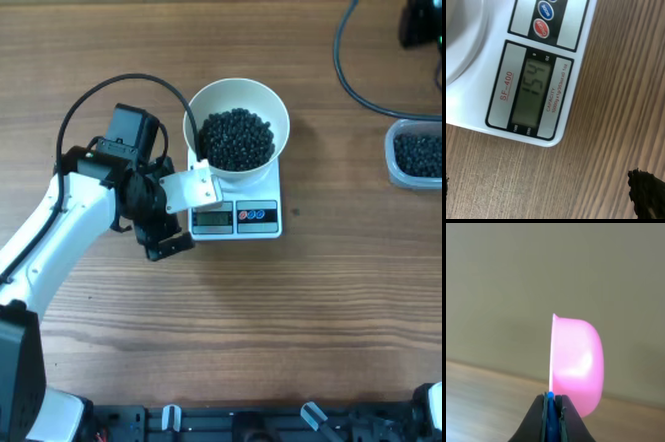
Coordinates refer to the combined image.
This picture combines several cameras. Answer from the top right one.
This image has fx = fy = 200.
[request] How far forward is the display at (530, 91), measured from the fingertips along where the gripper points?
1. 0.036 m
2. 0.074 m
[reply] 2. 0.074 m
